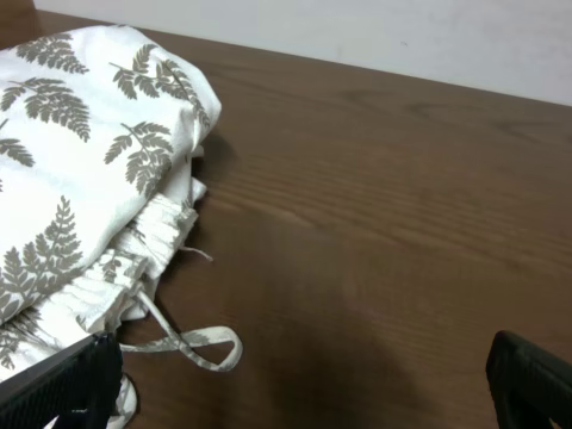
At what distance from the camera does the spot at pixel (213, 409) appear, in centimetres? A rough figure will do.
22
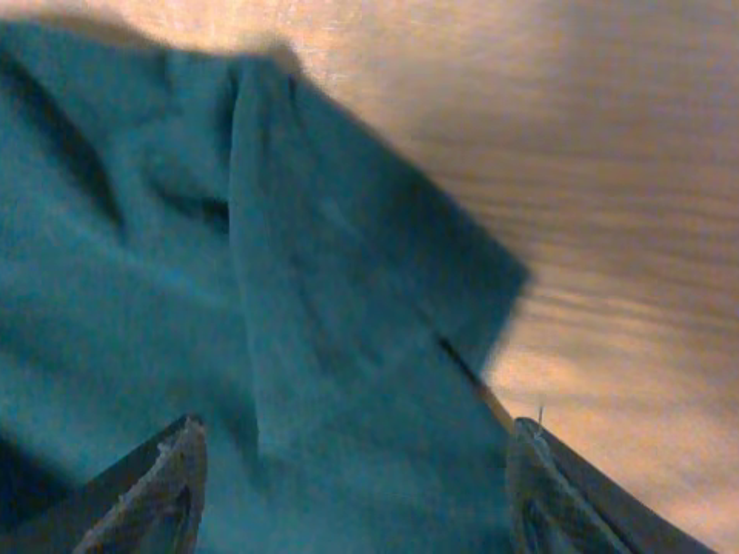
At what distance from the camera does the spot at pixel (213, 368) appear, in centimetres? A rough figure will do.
17
